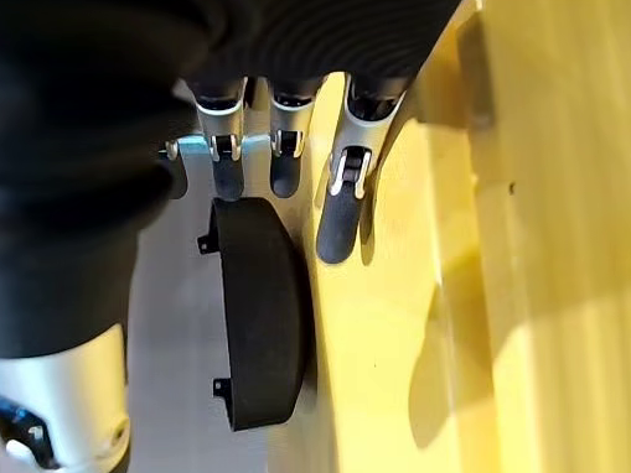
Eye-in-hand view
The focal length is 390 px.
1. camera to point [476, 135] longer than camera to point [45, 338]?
Yes.
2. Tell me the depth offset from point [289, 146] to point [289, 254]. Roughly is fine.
Close to 9 cm.
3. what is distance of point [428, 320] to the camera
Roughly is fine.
That's 14 cm.
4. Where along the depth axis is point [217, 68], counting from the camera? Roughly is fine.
It's 8 cm away.
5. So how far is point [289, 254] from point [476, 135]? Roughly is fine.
My estimate is 15 cm.
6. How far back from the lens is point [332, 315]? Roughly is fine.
Estimated at 23 cm.
